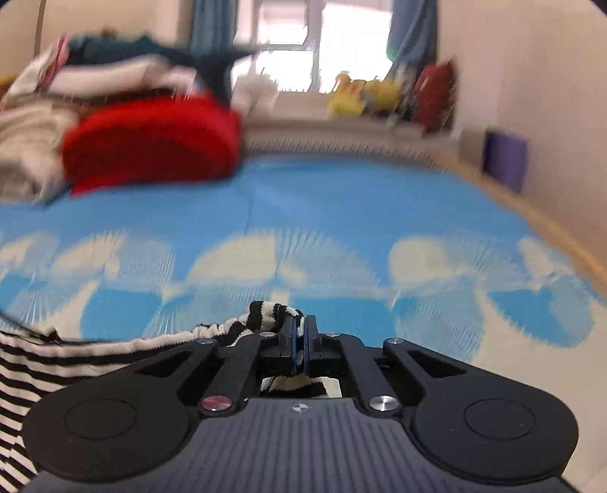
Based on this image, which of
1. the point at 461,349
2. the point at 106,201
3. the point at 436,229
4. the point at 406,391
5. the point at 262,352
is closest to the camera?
the point at 406,391

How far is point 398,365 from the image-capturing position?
0.077 metres

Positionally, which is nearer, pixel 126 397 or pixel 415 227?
pixel 126 397

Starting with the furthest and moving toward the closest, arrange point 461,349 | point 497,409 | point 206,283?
point 206,283
point 461,349
point 497,409

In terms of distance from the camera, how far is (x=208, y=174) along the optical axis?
0.758 metres

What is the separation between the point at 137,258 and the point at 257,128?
0.926 metres

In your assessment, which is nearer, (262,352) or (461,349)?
(262,352)

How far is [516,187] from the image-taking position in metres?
0.956

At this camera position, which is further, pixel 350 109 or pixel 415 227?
pixel 350 109

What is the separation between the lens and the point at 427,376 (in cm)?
6.5

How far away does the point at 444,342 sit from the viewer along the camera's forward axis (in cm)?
29.9

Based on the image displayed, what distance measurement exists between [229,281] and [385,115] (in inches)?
47.79

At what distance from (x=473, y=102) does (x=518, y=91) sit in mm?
256

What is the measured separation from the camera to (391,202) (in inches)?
26.58

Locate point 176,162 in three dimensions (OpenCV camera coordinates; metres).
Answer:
(-0.348, -0.260, 0.720)

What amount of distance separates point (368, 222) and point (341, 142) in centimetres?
76.3

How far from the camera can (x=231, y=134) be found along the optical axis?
0.809 metres

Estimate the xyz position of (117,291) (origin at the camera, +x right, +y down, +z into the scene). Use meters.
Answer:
(-0.272, 0.055, 0.359)

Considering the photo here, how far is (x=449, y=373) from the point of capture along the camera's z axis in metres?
0.070

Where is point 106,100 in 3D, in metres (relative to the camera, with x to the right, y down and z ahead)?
(-0.630, -0.503, 0.666)

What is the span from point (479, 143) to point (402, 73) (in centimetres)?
69.7

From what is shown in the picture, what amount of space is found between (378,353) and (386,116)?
1.404 m

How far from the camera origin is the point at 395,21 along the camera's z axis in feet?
4.342
